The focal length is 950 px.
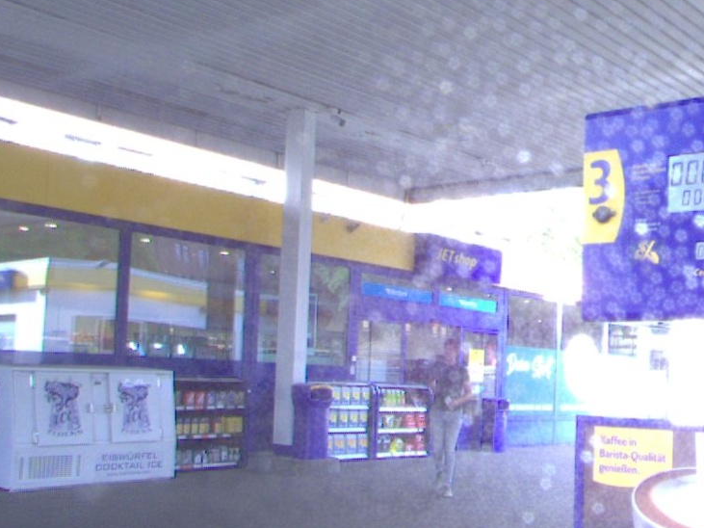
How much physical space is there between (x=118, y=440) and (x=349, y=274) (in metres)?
6.21

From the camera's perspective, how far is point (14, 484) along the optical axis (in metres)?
10.2

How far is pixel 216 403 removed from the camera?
40.6 feet

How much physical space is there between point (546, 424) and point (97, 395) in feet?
32.4

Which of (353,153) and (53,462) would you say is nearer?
(53,462)

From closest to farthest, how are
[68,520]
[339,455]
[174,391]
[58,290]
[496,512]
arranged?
1. [68,520]
2. [496,512]
3. [174,391]
4. [339,455]
5. [58,290]

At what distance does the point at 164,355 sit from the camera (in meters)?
12.6

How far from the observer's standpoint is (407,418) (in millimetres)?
14878

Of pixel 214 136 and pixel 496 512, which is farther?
pixel 214 136

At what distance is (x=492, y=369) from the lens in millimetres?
17368

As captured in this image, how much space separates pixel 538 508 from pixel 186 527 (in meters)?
3.92

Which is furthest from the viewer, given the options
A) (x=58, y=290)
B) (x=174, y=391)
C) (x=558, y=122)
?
(x=58, y=290)

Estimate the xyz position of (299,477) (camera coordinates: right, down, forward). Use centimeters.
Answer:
(-63, 252, 1185)

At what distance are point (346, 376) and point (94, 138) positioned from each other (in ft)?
138

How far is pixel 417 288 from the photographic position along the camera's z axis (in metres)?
18.2

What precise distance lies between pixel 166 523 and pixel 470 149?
775cm

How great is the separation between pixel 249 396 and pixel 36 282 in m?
5.29

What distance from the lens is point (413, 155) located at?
15284mm

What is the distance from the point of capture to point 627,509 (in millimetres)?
10361

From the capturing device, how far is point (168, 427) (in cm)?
1144

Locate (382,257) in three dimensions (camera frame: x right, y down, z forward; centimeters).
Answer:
(52, -9, 1514)

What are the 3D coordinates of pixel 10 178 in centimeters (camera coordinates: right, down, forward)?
(-351, -82, 1124)

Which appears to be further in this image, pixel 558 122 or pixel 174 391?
pixel 174 391
